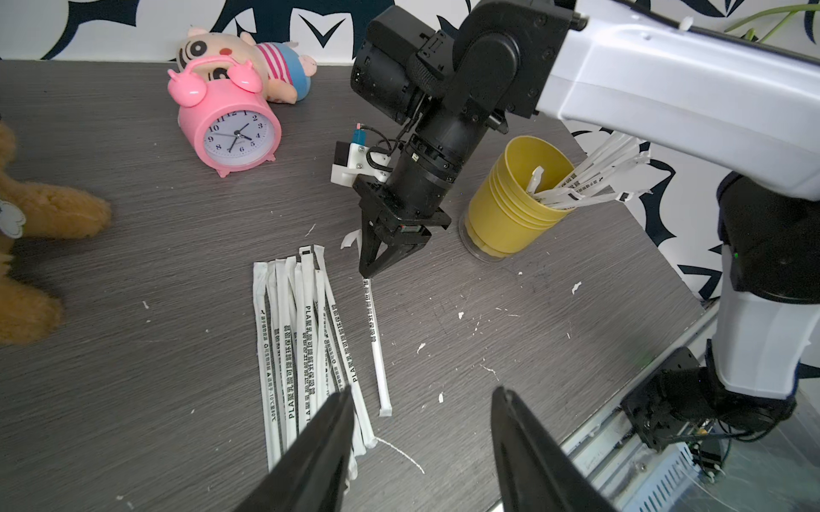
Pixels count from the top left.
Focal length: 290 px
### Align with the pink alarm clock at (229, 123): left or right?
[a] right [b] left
b

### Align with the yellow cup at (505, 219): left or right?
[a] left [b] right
b

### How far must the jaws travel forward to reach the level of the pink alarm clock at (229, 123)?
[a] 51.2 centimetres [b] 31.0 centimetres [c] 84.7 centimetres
b

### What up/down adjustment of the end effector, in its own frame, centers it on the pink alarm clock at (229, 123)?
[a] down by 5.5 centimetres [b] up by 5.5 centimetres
b

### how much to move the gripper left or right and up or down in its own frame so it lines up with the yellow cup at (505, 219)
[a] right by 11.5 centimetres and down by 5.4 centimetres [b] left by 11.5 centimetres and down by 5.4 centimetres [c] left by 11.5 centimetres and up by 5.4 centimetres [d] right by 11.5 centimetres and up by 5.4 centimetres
a

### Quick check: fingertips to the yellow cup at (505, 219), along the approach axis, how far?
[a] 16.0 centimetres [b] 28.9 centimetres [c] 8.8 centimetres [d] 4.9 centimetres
b

